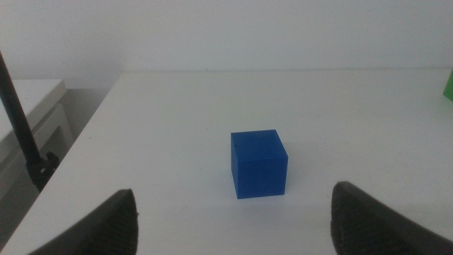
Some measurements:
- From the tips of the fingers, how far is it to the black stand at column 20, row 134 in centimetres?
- 43.6 cm
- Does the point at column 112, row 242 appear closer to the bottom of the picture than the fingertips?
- yes
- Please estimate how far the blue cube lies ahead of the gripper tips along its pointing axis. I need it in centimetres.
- 17.6 cm
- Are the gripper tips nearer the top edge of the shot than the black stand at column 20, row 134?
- no
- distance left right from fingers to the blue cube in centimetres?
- right by 2.8 cm
